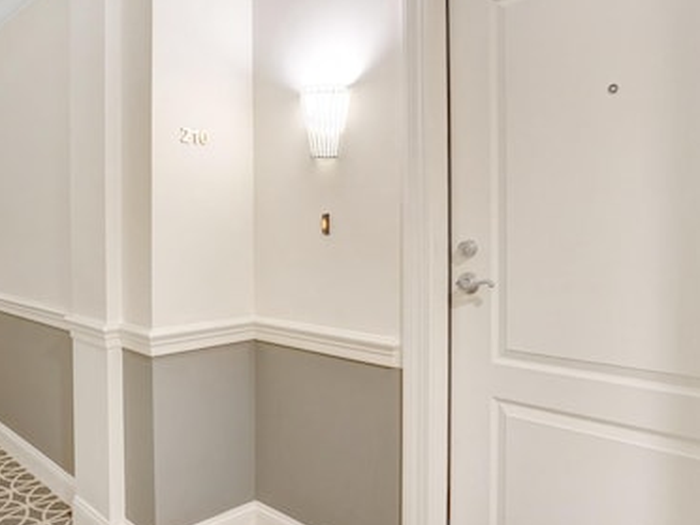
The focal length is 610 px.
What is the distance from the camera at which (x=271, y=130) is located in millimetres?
2386

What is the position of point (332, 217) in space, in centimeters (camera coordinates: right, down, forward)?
(-7, -16, 221)

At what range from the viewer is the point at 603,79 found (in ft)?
5.57

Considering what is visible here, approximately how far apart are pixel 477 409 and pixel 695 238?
781 millimetres

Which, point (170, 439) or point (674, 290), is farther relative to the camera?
point (170, 439)

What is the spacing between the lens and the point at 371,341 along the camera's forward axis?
6.88ft

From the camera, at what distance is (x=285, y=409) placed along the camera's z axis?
243 cm

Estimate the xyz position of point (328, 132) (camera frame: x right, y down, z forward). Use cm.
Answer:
(-8, -45, 211)

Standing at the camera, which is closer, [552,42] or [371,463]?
[552,42]

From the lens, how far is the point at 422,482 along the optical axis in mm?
2040

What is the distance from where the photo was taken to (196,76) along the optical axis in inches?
89.0

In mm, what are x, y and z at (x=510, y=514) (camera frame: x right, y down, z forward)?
(463, 745, 1960)

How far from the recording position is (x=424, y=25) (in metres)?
1.91

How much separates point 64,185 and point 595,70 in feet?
7.19

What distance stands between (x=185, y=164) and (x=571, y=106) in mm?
1313

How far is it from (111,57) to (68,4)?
60 cm

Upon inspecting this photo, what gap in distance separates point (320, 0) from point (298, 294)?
109cm

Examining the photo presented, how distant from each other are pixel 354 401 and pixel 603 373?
81cm

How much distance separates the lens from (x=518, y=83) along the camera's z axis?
1.84m

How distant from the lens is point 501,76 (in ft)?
6.16
